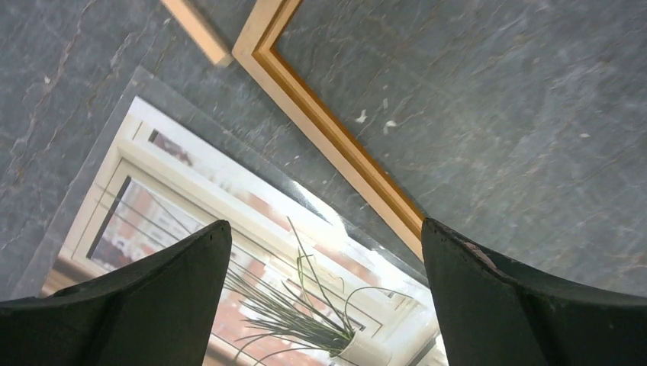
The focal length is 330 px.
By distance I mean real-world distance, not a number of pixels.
What distance separates point 573,138 from point 424,91?
About 12.9 cm
What's the depth to point 424,91?
About 26.8 cm
I'd like the distance from the camera to point 471,209.
About 28.9 cm
depth from camera for point 310,156
About 28.7 cm
Point 264,313 closer than point 573,138? Reply YES or NO.
NO
Does the gap between the lens and point 563,104 exceed 46 cm? Reply YES or NO.
NO
